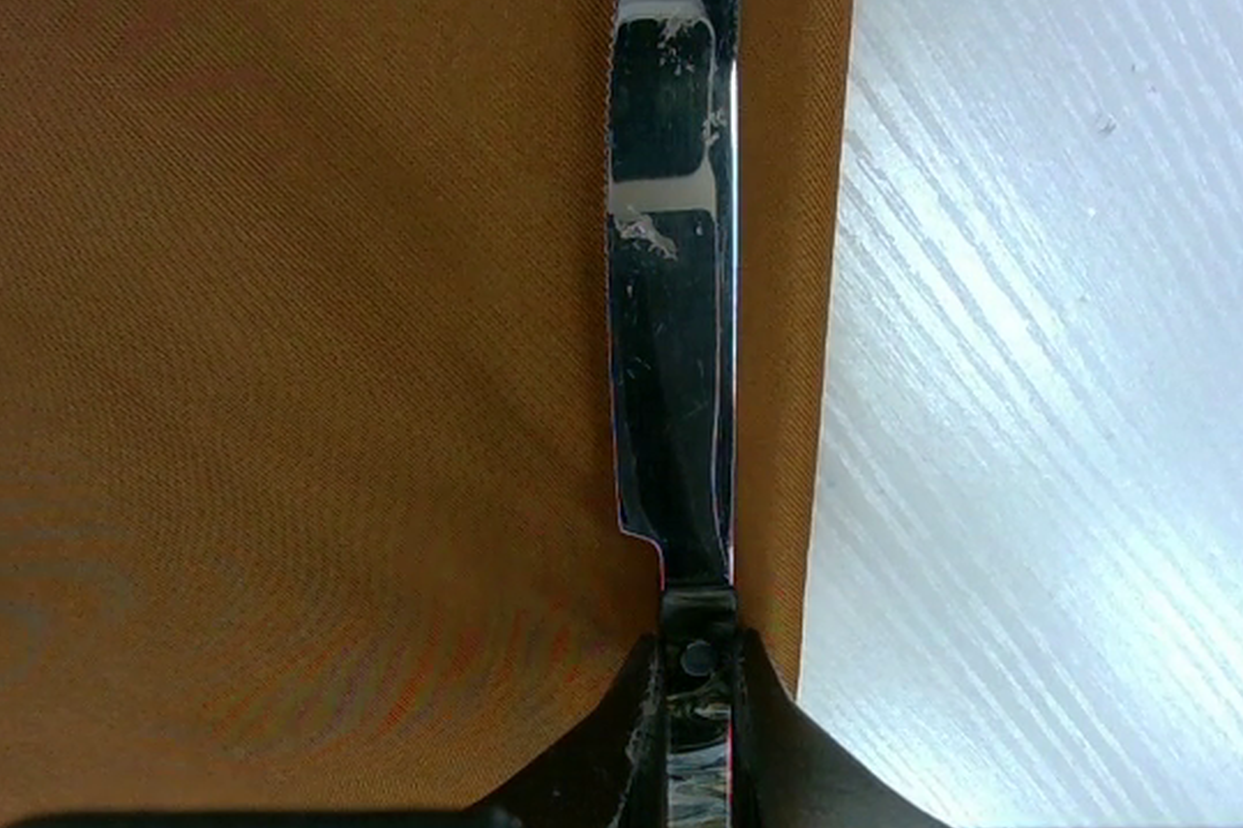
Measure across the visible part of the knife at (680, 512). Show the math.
Real span ~ 1.7 cm
Opposite edges: (619, 512), (732, 512)
Apparent span = 732 - 619 = 113 px
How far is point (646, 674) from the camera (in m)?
0.118
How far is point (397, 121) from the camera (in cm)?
11.4
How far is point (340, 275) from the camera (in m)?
0.122
